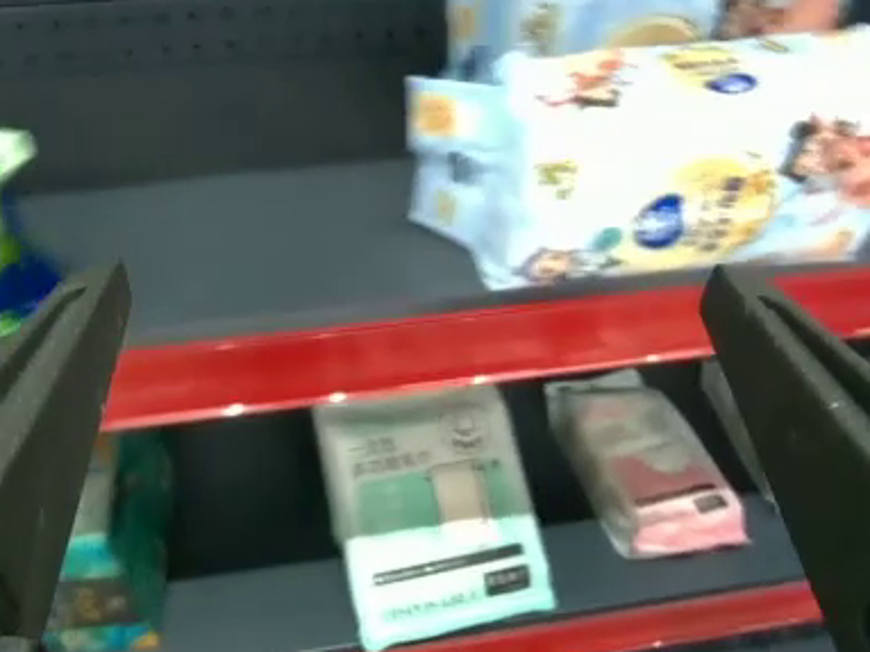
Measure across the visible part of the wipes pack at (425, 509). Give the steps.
Actual span ≈ 17.4 cm
Endpoints: (335, 532), (524, 486)
Span in the image = √((524 - 335)² + (532 - 486)²) = 195 px
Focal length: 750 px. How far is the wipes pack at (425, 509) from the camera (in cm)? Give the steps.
Distance from the camera = focal length × actual span / span in the image = 750 × 17.4 / 195 = 66.9 cm
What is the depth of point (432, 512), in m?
0.66
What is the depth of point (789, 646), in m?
1.01
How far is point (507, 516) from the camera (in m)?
0.67
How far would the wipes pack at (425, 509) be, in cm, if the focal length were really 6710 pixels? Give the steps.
Distance from the camera = focal length × actual span / span in the image = 6710 × 17.4 / 195 = 598.7 cm
